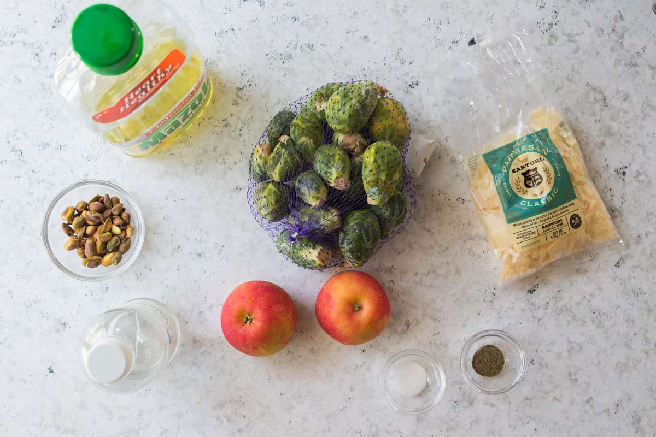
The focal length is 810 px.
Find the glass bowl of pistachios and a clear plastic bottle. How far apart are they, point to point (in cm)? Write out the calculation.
Glass bowl of pistachios: at (92, 230), depth ≈ 83.1 cm
Clear plastic bottle: at (128, 344), depth ≈ 76.4 cm
Gap in the image plane ≈ 12.0 cm
Depth gap = 83.1 - 76.4 = 6.7 cm
Distance = sqrt(gap in the image plane^2 + depth gap^2) = sqrt(12.0^2 + 6.7^2) = 13.7 cm
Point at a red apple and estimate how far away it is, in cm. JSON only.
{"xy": [258, 318], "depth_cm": 78.4}
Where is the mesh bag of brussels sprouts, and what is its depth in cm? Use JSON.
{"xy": [334, 176], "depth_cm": 72.4}
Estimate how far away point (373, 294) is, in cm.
79.2
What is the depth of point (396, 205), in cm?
75.8
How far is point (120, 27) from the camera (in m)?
0.708
